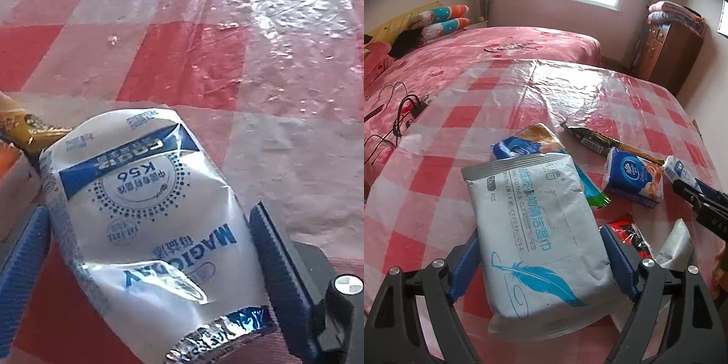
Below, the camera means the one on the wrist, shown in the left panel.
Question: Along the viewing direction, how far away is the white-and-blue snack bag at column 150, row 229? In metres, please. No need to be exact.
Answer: 0.11m.

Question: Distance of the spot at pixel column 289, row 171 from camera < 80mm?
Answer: No.

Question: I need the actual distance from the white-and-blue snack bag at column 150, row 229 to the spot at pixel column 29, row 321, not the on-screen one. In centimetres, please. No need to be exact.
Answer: 6cm.

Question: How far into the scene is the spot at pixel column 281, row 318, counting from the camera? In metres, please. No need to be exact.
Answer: 0.09m.

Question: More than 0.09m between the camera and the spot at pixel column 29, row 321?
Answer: Yes.

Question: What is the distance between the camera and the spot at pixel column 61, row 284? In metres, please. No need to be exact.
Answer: 0.13m.

